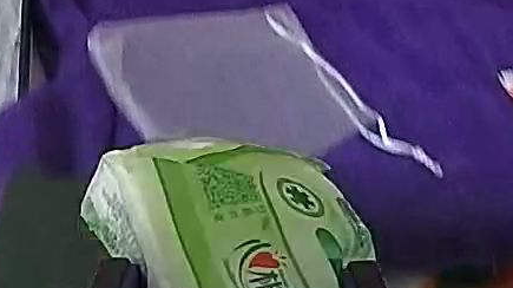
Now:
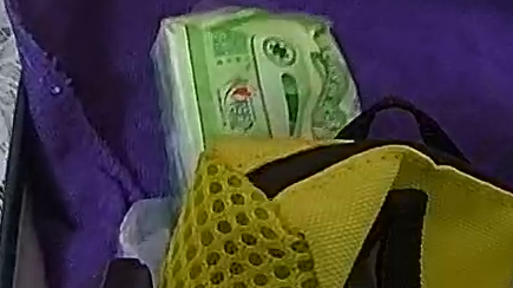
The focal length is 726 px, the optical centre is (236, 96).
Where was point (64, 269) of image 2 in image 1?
[57, 71]
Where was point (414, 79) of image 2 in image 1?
out of view
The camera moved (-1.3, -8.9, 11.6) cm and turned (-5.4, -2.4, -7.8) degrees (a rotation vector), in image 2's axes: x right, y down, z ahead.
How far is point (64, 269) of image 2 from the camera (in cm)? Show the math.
Match in image 1: (57, 71)
Lens distortion: too large to triangulate
Depth by eye ≈ 17.0 cm
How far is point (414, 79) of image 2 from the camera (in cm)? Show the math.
Match in image 1: out of view, so can't triangulate
Depth by eye ≈ 24.7 cm
